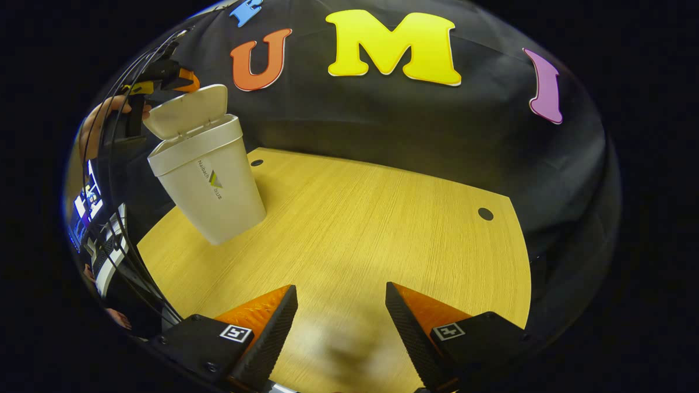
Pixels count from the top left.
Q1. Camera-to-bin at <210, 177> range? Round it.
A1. 11 in

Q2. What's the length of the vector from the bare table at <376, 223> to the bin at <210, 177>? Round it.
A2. 15 in

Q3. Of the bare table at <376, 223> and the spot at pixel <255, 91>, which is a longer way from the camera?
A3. the spot at pixel <255, 91>

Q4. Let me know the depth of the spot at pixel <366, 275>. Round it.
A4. 13 in

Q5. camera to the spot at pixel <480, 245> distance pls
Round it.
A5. 14 in

